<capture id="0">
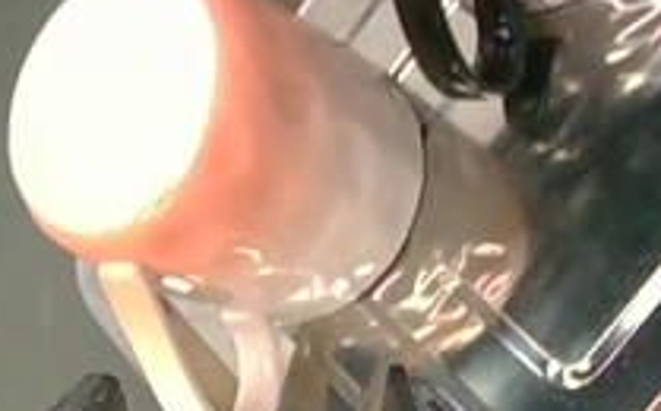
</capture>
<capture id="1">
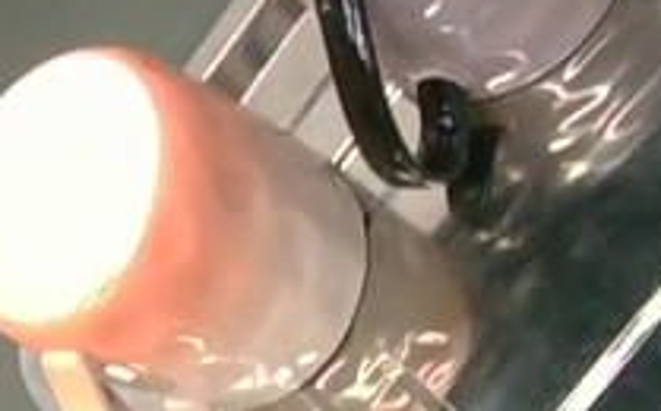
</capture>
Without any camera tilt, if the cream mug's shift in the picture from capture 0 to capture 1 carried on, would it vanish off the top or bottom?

Bottom.

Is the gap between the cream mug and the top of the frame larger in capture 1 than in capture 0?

Yes.

